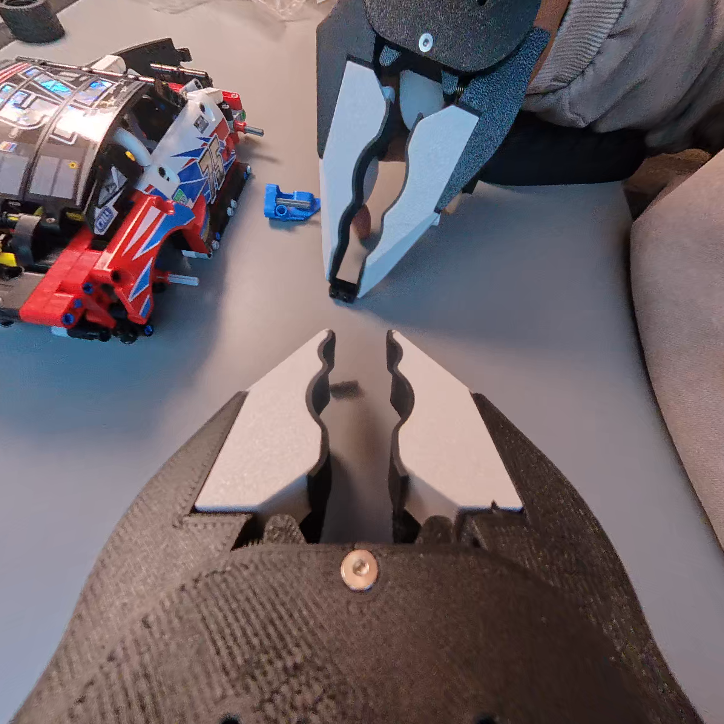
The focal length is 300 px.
Of the two, the spot at 308,688 and the spot at 461,2, which is closest to the camera?
=> the spot at 308,688
Find the real distance, not the image one, between the spot at 490,252 and the spot at 615,175.
=> 6.3 inches
Could you check if the spot at 119,255 is closer to the camera than 9 inches? (yes/no)
=> yes
Depth-wise, which is further back, the spot at 490,252 or the spot at 615,175?
=> the spot at 615,175
I'd like the distance from the camera to the spot at 65,521.
=> 5.2 inches
What distance separates the spot at 56,26 from the camera?
=> 11.4 inches
Taking depth into account, what's the distance between the spot at 119,255 and the spot at 308,688?
=> 6.6 inches
